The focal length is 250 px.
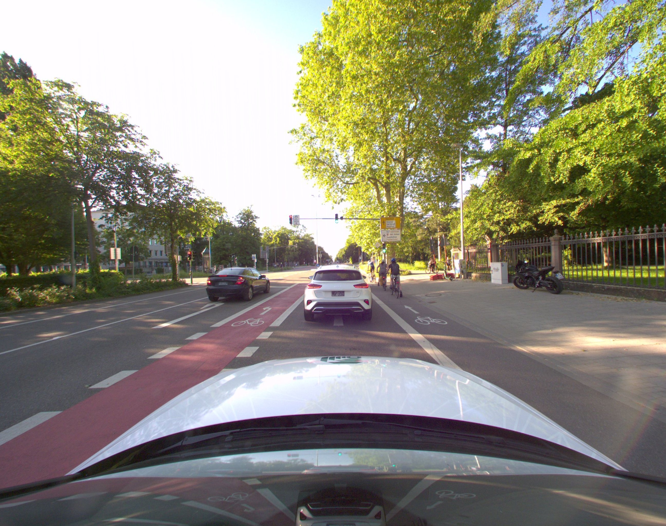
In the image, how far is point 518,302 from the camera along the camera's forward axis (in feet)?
25.4

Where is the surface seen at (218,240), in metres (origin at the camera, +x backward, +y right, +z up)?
(-59.26, -28.25, 4.88)

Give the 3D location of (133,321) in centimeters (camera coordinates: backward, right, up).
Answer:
(-687, -562, -165)

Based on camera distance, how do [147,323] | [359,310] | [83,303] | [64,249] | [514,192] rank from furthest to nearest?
[64,249] > [83,303] > [514,192] > [147,323] > [359,310]

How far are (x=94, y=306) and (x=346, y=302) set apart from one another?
38.8 ft

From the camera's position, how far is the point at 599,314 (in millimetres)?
5850

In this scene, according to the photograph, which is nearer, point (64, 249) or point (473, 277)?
point (473, 277)

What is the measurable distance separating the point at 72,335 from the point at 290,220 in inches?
702

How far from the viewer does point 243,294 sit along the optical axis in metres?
10.00

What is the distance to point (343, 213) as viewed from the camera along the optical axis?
35.3 meters

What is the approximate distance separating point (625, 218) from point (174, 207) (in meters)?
34.9

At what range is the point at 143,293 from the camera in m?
16.4

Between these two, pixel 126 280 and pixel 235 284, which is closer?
pixel 235 284

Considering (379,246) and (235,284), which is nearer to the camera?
(235,284)

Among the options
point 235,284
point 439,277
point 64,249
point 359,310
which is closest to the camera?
point 359,310

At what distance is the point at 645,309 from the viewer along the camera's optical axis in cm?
580

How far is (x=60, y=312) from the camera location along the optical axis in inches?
386

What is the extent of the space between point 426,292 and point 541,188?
19.4 feet

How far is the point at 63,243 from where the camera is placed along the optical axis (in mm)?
17642

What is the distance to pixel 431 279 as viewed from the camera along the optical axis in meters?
17.0

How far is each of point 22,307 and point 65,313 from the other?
388cm

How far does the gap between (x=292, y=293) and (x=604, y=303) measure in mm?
11317

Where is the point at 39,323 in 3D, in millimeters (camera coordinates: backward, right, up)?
(-7418, -8864, -1837)
